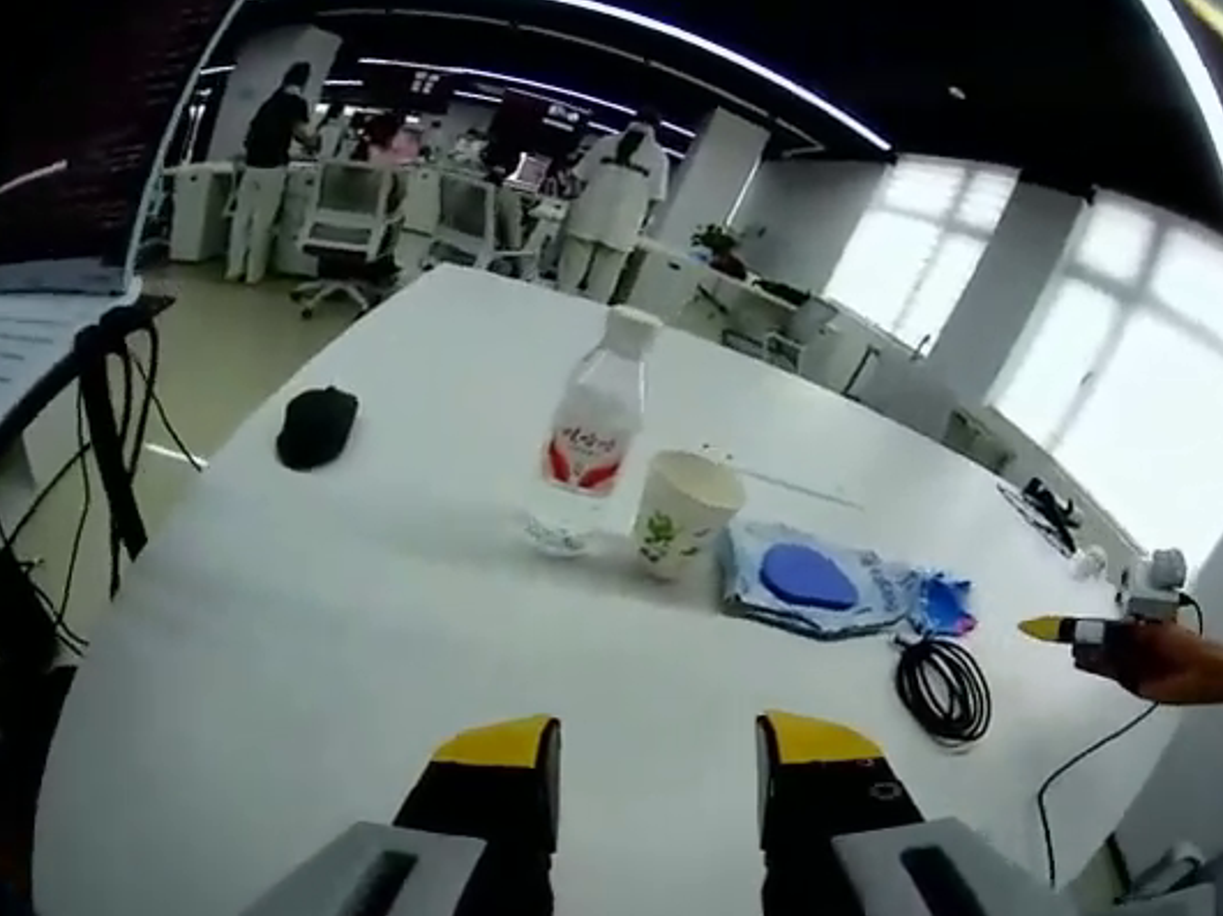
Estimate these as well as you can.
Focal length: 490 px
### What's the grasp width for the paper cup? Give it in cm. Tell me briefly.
Close to 6.1 cm.

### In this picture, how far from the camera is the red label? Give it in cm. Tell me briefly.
Estimated at 28.7 cm.

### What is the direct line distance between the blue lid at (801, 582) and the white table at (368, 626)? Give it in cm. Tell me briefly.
Around 34.4 cm.

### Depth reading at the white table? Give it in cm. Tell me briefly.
The white table sits about 23.7 cm away.

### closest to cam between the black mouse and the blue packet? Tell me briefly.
I'd say the black mouse.

